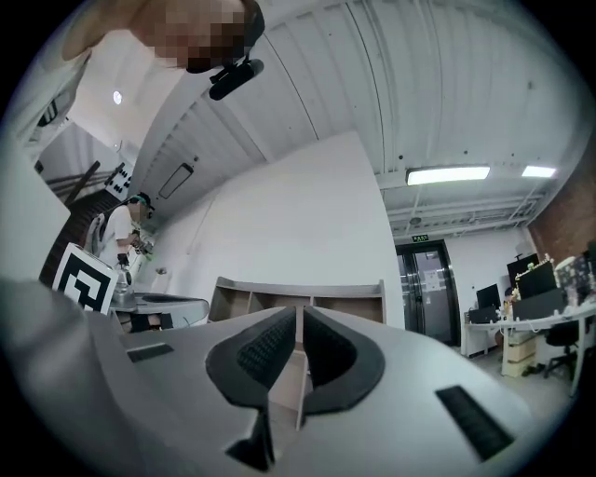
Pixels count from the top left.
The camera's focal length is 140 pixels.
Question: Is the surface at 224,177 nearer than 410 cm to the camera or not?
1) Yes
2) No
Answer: 1) Yes

